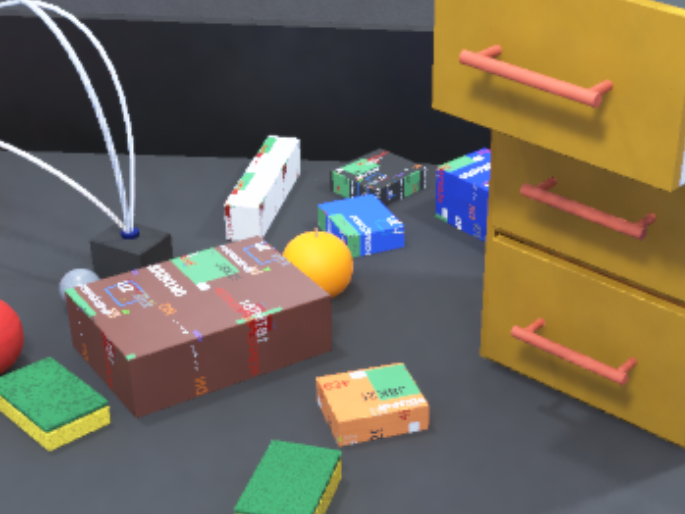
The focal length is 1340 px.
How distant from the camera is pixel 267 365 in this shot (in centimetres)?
129.9

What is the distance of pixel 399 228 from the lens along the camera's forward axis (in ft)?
4.940

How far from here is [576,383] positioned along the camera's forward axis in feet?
4.047

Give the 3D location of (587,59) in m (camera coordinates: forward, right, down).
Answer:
(0.977, 0.179, -0.145)

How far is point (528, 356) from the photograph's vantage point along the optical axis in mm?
1262

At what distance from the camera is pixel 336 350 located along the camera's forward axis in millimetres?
1337

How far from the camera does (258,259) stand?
136.5 centimetres

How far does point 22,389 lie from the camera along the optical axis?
124.0cm

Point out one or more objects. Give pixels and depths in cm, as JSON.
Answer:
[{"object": "box", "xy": [362, 224], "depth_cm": 150.8}]

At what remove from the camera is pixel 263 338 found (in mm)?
1282
